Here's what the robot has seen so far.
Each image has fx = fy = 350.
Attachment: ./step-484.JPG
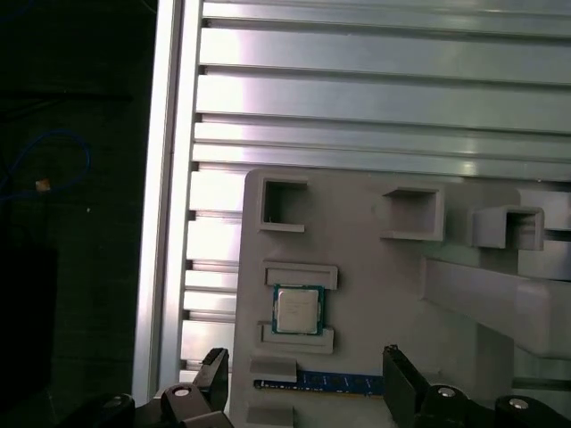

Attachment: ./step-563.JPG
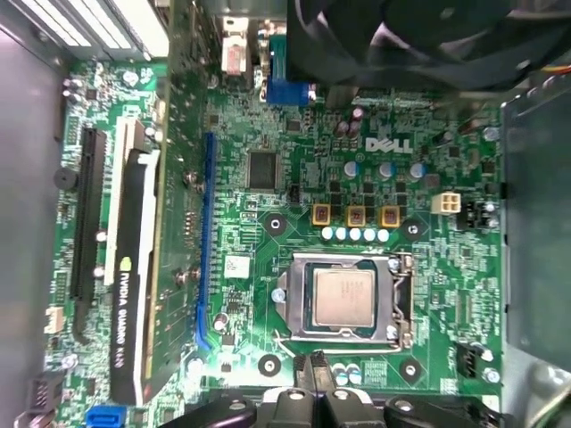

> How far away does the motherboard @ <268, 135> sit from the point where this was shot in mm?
196
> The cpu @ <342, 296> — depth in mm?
185
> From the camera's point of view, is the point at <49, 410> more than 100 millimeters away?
Yes
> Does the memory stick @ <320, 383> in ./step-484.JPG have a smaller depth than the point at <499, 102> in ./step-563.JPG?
No
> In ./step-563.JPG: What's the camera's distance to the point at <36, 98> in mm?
181
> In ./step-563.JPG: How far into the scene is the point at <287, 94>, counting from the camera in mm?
190
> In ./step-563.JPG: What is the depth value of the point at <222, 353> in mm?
186
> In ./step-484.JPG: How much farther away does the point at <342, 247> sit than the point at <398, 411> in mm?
161
